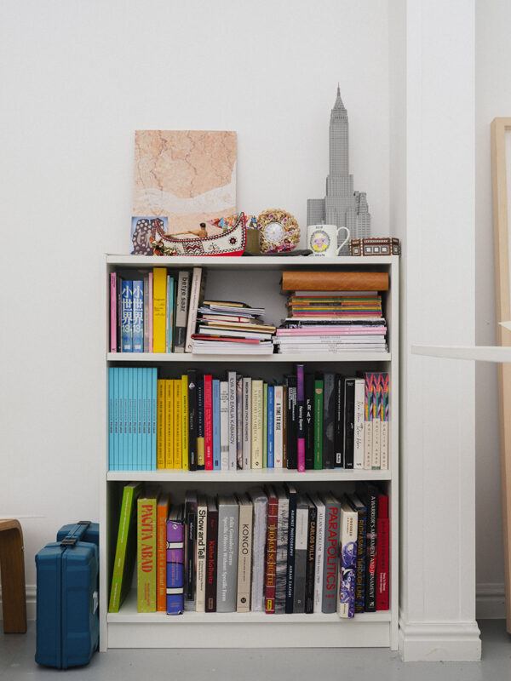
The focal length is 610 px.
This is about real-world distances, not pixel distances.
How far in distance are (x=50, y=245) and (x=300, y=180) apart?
0.93 meters

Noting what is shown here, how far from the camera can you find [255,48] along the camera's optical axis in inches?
87.7

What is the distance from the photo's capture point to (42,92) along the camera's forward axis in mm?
2209

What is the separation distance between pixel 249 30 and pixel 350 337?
1192mm

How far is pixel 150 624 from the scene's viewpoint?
77.7 inches

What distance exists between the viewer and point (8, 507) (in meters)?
2.21

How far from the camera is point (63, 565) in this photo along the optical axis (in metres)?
1.82

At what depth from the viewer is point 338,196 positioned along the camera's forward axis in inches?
83.7

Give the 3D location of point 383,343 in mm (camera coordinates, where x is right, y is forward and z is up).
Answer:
(415, 1984, -10)

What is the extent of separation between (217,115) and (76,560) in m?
1.57

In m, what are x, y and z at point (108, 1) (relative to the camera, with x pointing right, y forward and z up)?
(-0.53, 2.22, 1.23)

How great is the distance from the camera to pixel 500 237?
2.16 meters

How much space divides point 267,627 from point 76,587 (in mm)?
626

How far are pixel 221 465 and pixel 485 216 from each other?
1300 mm

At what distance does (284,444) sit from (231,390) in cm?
25

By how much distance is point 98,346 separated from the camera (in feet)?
7.23

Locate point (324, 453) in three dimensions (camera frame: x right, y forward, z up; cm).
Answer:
(23, 200, -37)

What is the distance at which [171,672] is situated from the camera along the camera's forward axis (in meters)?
1.82
